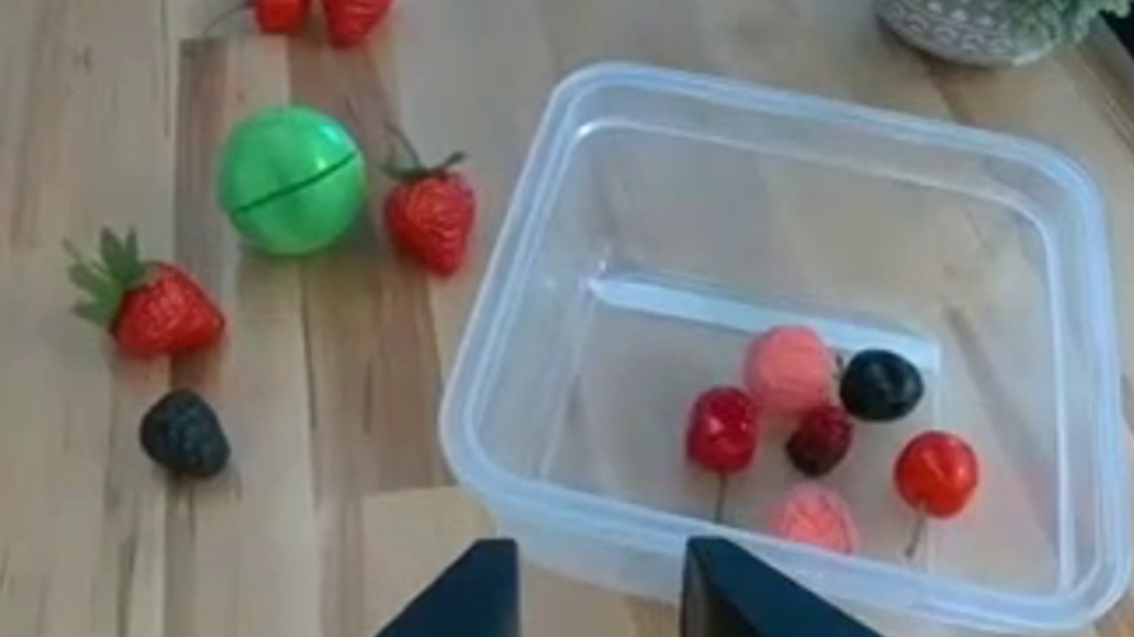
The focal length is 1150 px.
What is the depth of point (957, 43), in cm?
45.4
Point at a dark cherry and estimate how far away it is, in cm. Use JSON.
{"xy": [880, 386], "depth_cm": 35.6}
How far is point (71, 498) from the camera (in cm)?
33.9
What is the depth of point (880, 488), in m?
0.354
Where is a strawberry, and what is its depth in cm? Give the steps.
Position in the image: (148, 302)
Endpoints: (110, 328), (169, 263)
Size in the image = sqrt((169 - 110)**2 + (328 - 263)**2) = 88 px
Real size ~ 2.8 cm
Distance = focal length * real size / size in the image = 1150 * 2.8 / 88 = 36.6 cm
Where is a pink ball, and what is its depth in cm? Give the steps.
Position in the image: (785, 358)
Endpoints: (743, 369), (834, 369)
Size in the image = 834 - 743 = 91 px
Real size ~ 2.8 cm
Distance = focal length * real size / size in the image = 1150 * 2.8 / 91 = 35.4 cm
